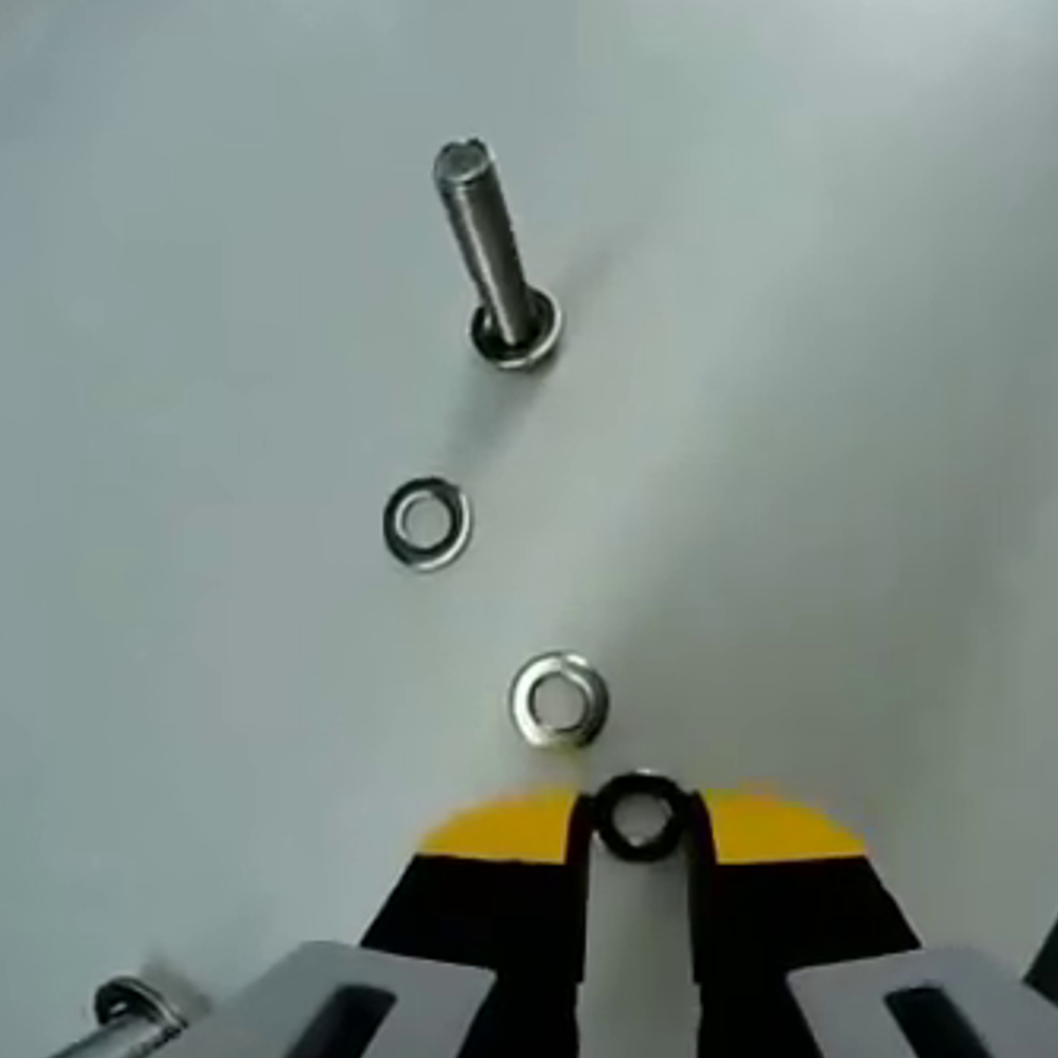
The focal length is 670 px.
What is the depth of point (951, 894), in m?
0.12
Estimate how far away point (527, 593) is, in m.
0.14
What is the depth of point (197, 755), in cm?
12.6
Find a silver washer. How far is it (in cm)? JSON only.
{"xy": [568, 673], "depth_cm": 13.1}
